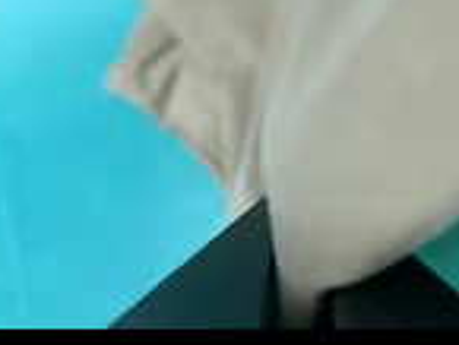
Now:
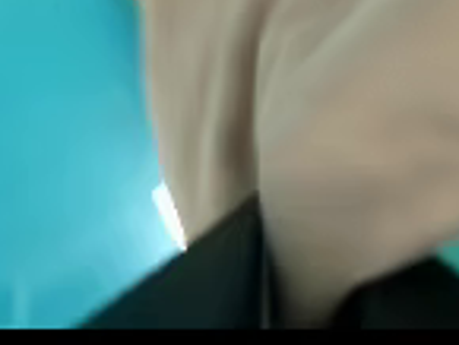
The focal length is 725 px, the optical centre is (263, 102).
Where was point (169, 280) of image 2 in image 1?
on the gripper
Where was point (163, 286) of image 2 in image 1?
on the gripper
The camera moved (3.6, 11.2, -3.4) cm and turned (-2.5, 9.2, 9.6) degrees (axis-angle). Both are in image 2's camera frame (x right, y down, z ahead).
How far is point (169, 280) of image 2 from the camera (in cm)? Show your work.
Match in image 1: it moves with the camera, so can't triangulate
Depth by eye: about 11.9 cm
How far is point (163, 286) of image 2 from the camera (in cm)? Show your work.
Match in image 1: it moves with the camera, so can't triangulate
Depth by eye: about 11.7 cm
